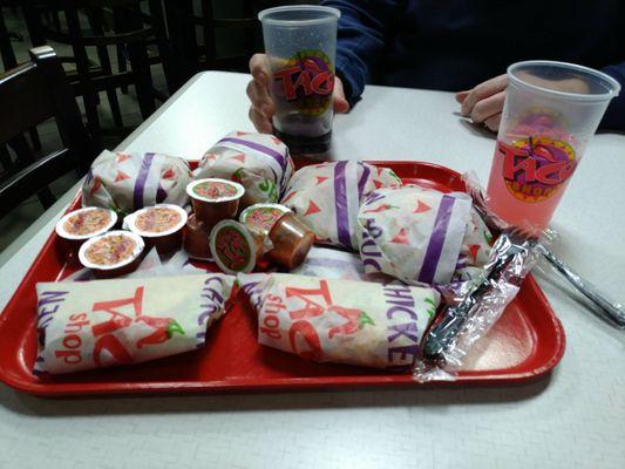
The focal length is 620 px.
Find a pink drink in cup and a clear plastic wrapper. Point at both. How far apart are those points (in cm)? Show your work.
Pink drink in cup: pixel (543, 137), depth ≈ 43.6 cm
Clear plastic wrapper: pixel (476, 306), depth ≈ 41.5 cm
Difference in the image plane ≈ 12.7 cm
Depth difference = 43.6 − 41.5 = 2.1 cm
Distance = √(difference in the image plane² + depth difference²) = √(12.7² + 2.1²) = 12.9 cm
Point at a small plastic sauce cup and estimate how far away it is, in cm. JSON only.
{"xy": [111, 253], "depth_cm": 44.6}
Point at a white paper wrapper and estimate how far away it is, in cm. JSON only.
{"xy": [126, 320], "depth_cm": 38.1}
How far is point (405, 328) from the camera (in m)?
0.381
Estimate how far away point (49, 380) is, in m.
0.375
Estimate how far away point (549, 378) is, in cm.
38.6
